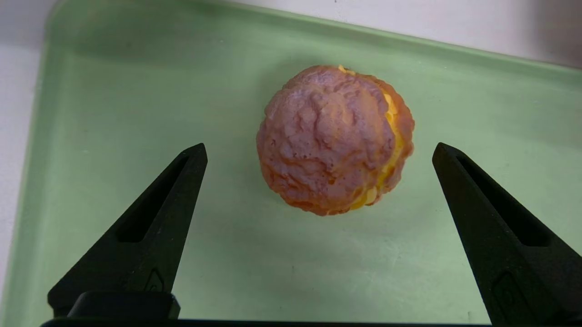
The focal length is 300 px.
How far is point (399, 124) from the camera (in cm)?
13.8
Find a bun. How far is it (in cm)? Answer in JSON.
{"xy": [334, 141], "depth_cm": 11.7}
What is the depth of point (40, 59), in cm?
17.6
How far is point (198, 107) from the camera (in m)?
0.17
